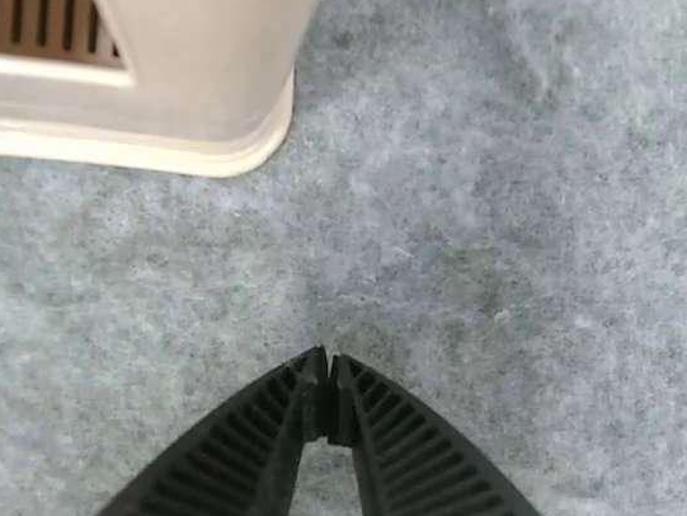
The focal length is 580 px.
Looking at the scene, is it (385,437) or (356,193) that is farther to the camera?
(356,193)

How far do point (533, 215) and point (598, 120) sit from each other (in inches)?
1.28

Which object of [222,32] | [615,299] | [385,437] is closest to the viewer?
[222,32]

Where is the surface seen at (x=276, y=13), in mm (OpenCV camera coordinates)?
(-8, -28, 68)

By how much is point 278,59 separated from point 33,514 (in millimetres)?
111

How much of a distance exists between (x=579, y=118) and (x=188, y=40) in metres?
0.120

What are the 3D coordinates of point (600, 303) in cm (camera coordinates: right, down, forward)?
(7.0, 1.2, 15.6)

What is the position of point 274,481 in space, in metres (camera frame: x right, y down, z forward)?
(-0.011, 0.036, 0.092)

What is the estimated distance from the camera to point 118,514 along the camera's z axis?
0.257 ft

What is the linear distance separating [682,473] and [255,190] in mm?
140

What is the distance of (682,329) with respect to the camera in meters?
0.161

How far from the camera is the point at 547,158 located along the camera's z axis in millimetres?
154

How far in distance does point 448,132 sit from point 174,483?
4.11 inches

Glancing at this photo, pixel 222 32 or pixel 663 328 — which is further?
pixel 663 328

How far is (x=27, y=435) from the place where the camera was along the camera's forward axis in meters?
0.127

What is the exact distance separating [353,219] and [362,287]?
17 mm

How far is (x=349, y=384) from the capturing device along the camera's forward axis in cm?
11.5

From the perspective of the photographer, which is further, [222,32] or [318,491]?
[318,491]

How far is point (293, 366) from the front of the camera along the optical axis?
4.72 inches

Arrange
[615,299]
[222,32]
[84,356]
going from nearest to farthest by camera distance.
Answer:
1. [222,32]
2. [84,356]
3. [615,299]

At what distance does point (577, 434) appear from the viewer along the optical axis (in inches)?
6.03

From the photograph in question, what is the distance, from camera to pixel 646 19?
160mm

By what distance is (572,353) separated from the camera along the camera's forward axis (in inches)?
6.04
